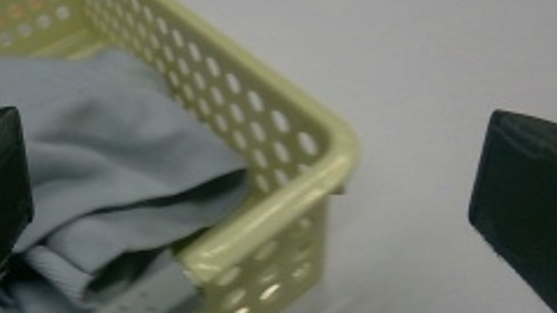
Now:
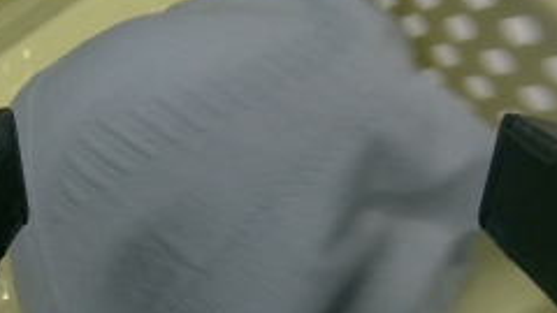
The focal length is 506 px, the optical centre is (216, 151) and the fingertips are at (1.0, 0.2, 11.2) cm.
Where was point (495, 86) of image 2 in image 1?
[213, 108]
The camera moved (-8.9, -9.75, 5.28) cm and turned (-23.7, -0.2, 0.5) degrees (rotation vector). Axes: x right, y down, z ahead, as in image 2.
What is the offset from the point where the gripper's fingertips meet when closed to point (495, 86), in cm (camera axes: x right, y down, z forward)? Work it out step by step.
Same point in image 1: (213, 108)
Lens distortion: small
With the camera's turn undone = (213, 108) rotated by (23.7, 0.2, -0.5) degrees = (213, -124)
Shift in x = 213 - 495 = -282 px
Pixels from centre = 213 - 216 = -3 px
Depth = (focal length * move right - pixels from centre * move ahead) / shift = (506 * (-8.9) - (-3) * 5.28) / (-282) = (-4503.4 - (-15.84)) / (-282) = -4487.56 / (-282) = 15.9 cm
Right of the camera = (x - centre x) * depth / focal length = (495 - 216) * 15.9 / 506 = 8.8 cm
Down from the camera = (y - centre y) * depth / focal length = (86 - 151) * 15.9 / 506 = -2.0 cm
From the fingertips = (right, down, depth) - fingertips = (8.8, -2.0, 15.9) - (1.0, 0.2, 11.2) = (7.8, -2.2, 4.7) cm
Between the fingers? no
